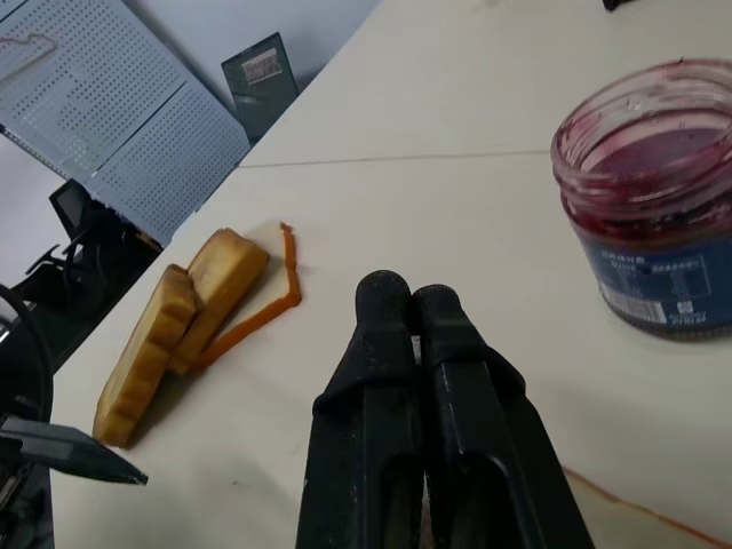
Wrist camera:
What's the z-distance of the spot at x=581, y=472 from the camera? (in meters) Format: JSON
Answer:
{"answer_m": 0.156}
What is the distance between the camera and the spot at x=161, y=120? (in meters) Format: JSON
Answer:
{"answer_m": 1.374}
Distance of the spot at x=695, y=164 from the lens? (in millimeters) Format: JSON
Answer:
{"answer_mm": 117}
